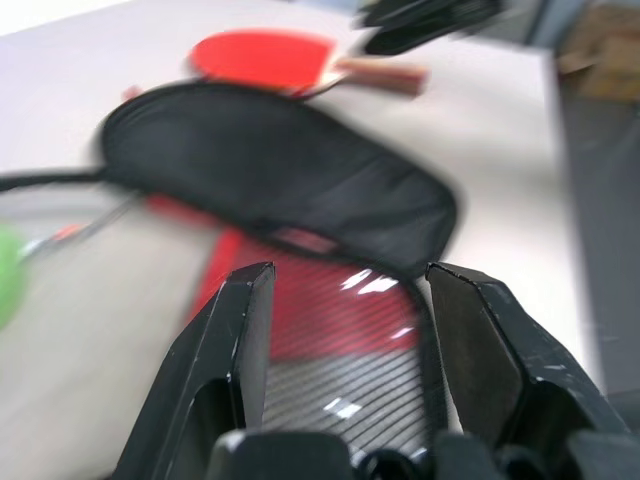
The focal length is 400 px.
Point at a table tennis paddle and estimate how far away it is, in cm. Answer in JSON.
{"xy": [305, 65], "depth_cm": 42.7}
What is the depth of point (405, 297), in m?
0.208
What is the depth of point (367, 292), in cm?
20.6
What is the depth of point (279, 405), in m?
0.162
